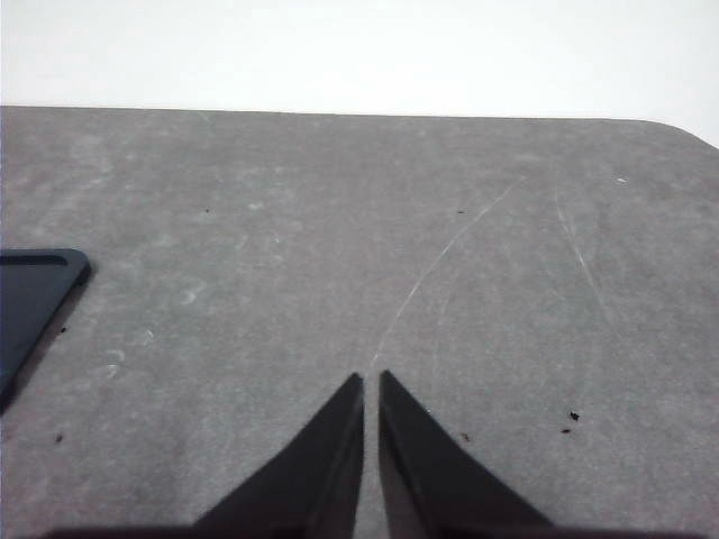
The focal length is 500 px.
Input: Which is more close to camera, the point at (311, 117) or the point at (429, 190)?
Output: the point at (429, 190)
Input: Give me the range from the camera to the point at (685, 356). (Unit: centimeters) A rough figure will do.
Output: 32 centimeters
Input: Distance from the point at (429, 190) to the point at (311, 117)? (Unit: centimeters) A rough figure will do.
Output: 26 centimeters
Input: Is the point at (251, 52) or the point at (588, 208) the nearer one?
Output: the point at (588, 208)
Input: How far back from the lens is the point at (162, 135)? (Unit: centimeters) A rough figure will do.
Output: 60 centimeters
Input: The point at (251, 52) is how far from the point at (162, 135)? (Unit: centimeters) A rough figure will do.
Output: 16 centimeters
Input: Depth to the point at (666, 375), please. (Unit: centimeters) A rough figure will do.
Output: 31 centimeters
